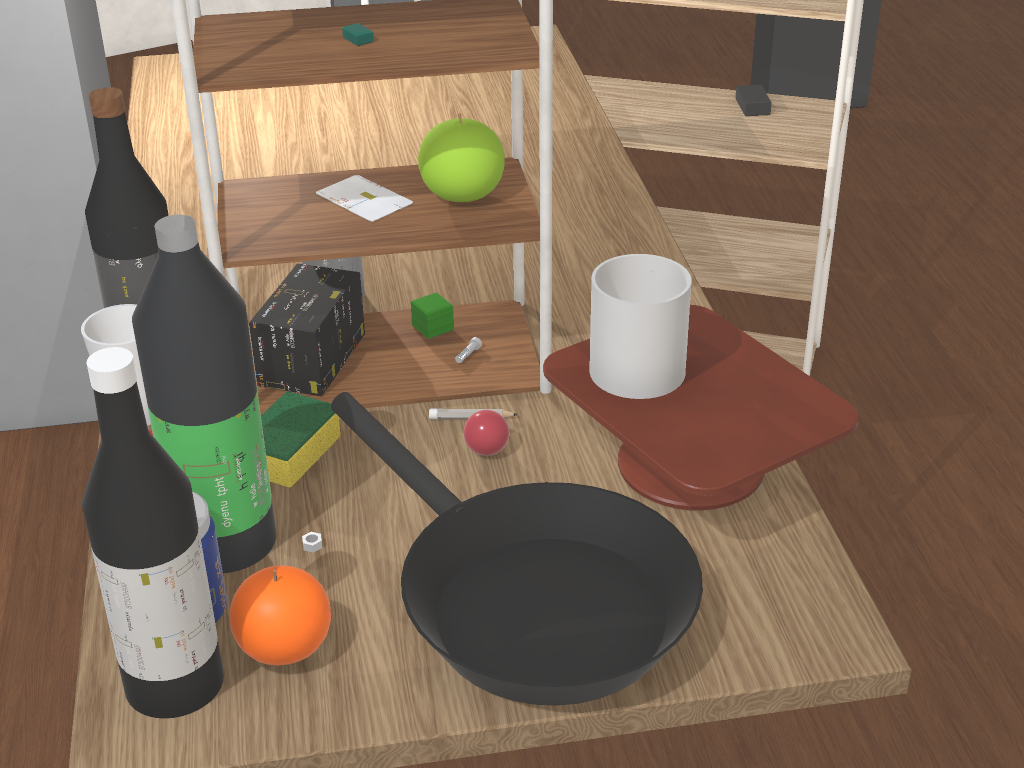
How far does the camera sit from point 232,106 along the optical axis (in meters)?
2.039

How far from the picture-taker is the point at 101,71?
272.9cm

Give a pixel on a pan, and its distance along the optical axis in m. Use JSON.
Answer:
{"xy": [540, 581], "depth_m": 1.229}

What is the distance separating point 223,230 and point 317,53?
19.8 centimetres

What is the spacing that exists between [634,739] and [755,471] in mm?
1010

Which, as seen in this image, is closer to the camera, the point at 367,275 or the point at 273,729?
the point at 273,729

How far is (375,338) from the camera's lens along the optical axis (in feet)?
5.044

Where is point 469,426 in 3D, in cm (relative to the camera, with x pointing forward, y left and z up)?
(135.9, 3.9, -3.9)

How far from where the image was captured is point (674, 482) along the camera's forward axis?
47.69 inches

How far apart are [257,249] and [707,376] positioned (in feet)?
1.398

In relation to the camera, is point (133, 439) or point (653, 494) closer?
point (133, 439)

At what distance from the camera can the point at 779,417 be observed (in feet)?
4.186

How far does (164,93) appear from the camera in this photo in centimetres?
207.9

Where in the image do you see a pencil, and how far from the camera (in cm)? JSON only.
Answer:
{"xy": [462, 413], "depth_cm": 142.0}

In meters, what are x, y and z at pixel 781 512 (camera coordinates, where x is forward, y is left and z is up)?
(1.306, -0.239, -0.114)

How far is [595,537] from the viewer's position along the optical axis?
4.153 feet

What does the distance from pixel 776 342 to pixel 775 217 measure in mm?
553

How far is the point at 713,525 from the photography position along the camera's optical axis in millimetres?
1292

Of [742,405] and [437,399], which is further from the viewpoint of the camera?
[437,399]
